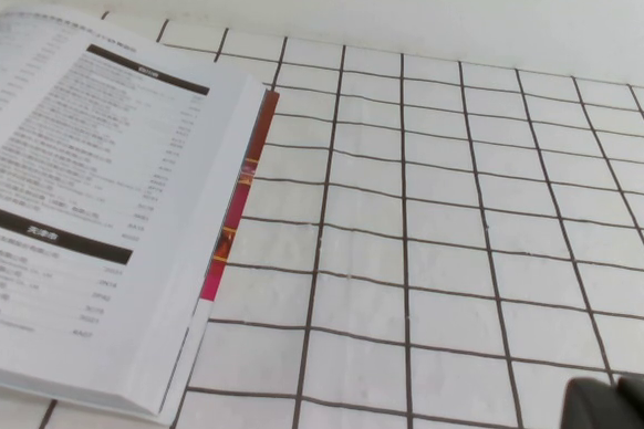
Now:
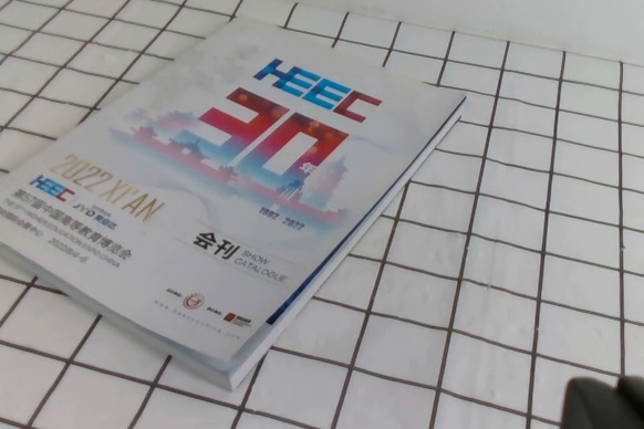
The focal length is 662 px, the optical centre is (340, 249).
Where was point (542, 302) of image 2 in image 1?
[410, 288]
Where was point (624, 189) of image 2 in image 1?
[480, 173]
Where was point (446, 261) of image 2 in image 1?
[297, 255]
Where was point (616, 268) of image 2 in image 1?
[484, 247]
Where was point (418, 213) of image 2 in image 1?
[262, 209]
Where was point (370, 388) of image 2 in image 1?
[210, 409]
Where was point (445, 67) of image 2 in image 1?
[280, 69]
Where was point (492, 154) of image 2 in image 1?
[339, 146]
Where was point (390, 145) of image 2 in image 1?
[222, 139]
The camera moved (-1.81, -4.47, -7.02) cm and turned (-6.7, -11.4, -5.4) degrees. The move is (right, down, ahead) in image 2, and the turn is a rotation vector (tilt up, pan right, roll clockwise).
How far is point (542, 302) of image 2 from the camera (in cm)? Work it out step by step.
In image 1: (410, 288)
Lens distortion: small
Without the rotation = (410, 288) rotated by (6.7, 11.4, 5.4) degrees = (547, 223)
Parallax in y = 223 - 302 = -79 px
Pixels from centre = 223 - 249 = -26 px
Depth = (focal length * move down - pixels from centre * move ahead) / parallax = (662 * (-4.47) - (-26) * (-7.02)) / (-79) = (-2959.14 - 182.52) / (-79) = -3141.66 / (-79) = 39.8 cm
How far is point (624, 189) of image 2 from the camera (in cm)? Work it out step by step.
In image 1: (480, 173)
Lens distortion: small
Without the rotation = (480, 173) rotated by (6.7, 11.4, 5.4) degrees = (641, 107)
Parallax in y = 107 - 189 = -82 px
Pixels from centre = 107 - 249 = -142 px
Depth = (focal length * move down - pixels from centre * move ahead) / parallax = (662 * (-4.47) - (-142) * (-7.02)) / (-82) = (-2959.14 - 996.84) / (-82) = -3955.98 / (-82) = 48.2 cm
